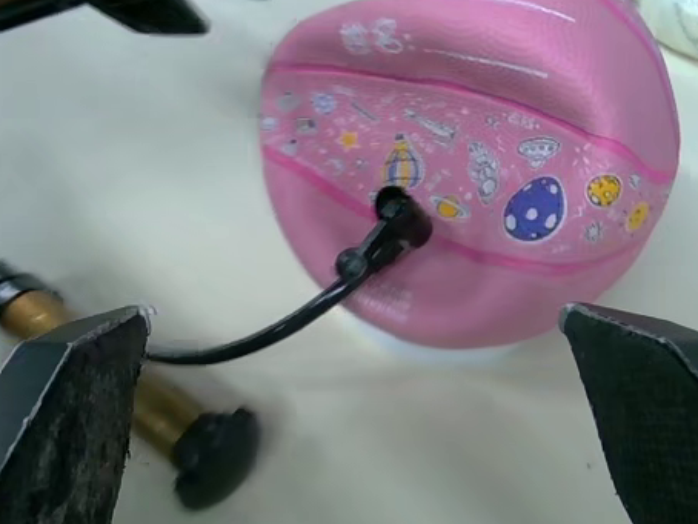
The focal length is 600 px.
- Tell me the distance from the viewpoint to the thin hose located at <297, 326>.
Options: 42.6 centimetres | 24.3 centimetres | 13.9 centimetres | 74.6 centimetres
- 24.3 centimetres
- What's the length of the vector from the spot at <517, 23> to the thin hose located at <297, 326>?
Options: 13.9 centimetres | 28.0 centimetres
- 13.9 centimetres
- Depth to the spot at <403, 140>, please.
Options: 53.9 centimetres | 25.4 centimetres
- 25.4 centimetres
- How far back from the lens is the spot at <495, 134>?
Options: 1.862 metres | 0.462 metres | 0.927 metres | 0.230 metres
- 0.230 metres
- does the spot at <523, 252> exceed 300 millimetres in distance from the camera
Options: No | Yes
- No
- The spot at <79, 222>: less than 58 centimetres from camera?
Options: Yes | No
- Yes
